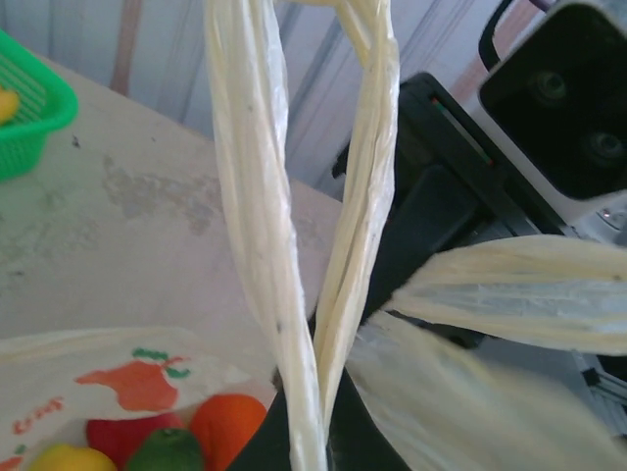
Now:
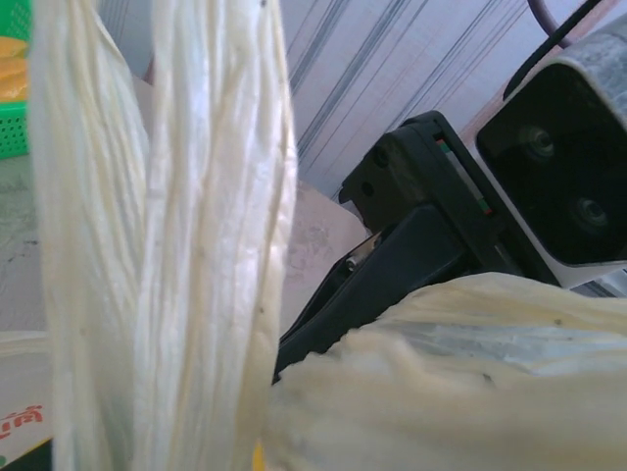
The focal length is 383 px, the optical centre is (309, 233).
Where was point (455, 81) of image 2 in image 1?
[425, 58]
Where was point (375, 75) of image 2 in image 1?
[345, 59]
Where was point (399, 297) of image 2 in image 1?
on the gripper
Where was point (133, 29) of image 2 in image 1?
[92, 37]
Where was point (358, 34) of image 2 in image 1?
[323, 20]
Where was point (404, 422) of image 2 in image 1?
out of view
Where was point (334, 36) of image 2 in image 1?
[299, 24]
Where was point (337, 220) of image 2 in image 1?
[323, 209]
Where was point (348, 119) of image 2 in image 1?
[323, 106]
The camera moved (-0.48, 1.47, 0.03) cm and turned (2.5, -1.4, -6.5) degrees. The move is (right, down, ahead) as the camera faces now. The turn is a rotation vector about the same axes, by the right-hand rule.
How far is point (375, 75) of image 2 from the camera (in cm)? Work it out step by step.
In image 1: (345, 59)
Lens distortion: small
Corrected for the turn = (345, 59) rotated by (-2.5, 1.4, 6.5) degrees = (372, 84)
Parallax in y = 84 - 75 = 9 px, too small to triangulate
Estimated depth ~ 62.0 cm
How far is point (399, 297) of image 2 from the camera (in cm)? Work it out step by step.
In image 1: it moves with the camera, so can't triangulate
Estimated depth ~ 10.7 cm
